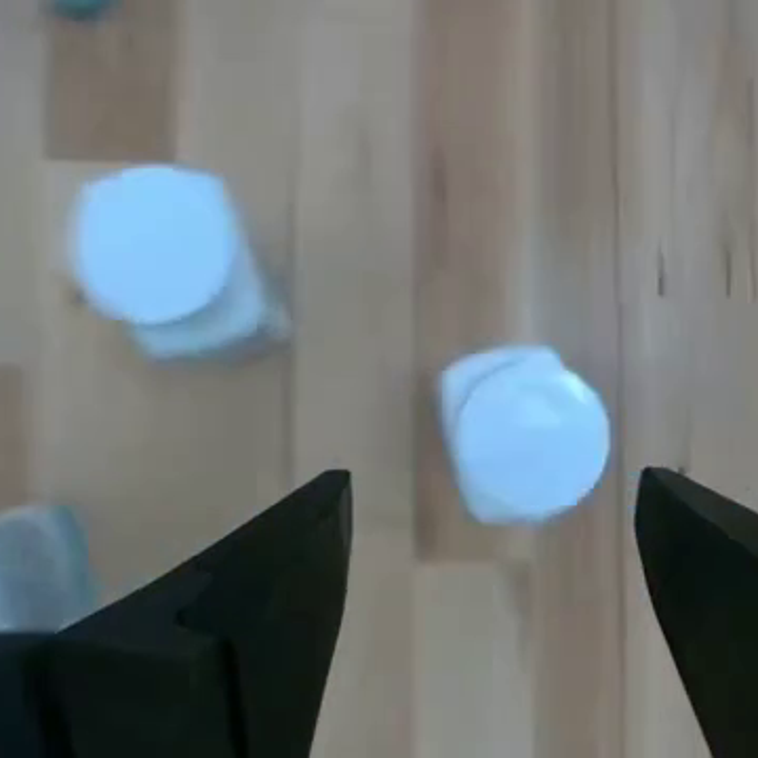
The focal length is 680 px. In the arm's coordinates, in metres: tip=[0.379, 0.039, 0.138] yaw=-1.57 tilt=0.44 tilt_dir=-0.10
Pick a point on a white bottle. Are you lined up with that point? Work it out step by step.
White bottle: at (521, 409)
Where the gripper would land: (466, 478)
Error right in the picture ≈ 0.014 m
Error up in the picture ≈ 0.018 m
Picture right, in the arm's axes = (cos(yaw), sin(yaw)) = (cos(-1.57), sin(-1.57)) = (0.001, -1.000)
Picture up, in the arm's axes = (-sin(yaw), cos(yaw)) = (1.000, 0.001)
Move = error right × picture right + error up × picture up = 0.014 × (0.001, -1.000) + 0.018 × (1.000, 0.001) = (0.018, -0.014) m
New position = tip + move = (0.379, 0.039) + (0.018, -0.014) = (0.397, 0.025) m
Length of the move = √(0.018² + (-0.014)²) = 0.023 m
Lined up (within 0.02 m)? 0.023 ≥ 0.02, so no
